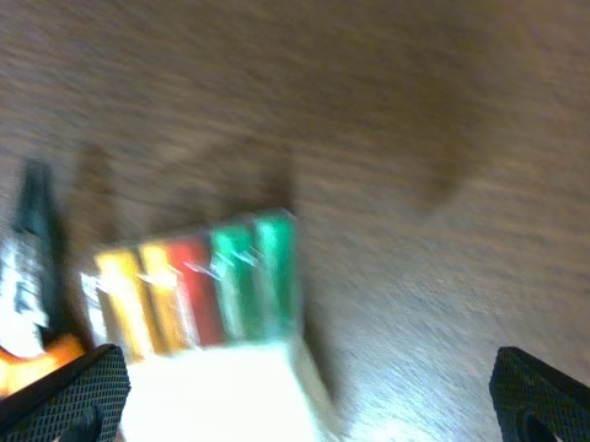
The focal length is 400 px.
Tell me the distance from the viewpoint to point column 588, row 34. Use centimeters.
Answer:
Seen from the camera, point column 588, row 34 lies at a depth of 11.7 cm.
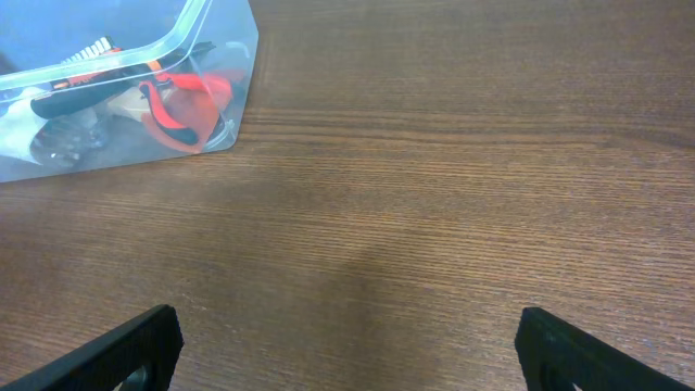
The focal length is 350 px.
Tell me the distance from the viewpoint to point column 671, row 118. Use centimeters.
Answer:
Seen from the camera, point column 671, row 118 lies at a depth of 22.3 cm.
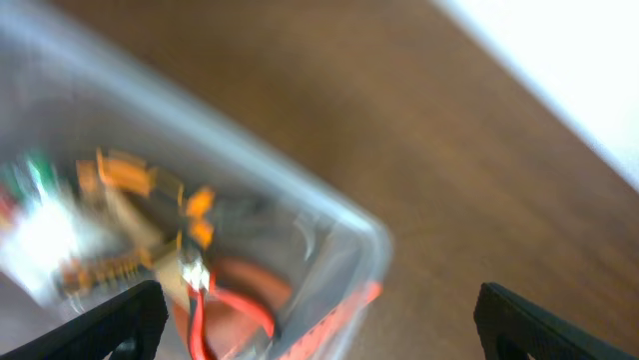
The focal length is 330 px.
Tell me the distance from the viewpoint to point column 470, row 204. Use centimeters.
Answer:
Seen from the camera, point column 470, row 204 lies at a depth of 31.1 cm.
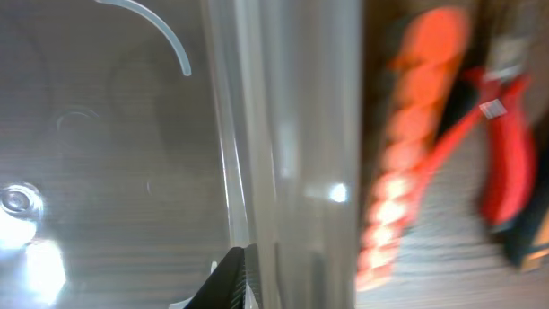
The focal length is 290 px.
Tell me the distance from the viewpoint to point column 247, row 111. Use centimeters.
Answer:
Seen from the camera, point column 247, row 111 lies at a depth of 11.8 cm.
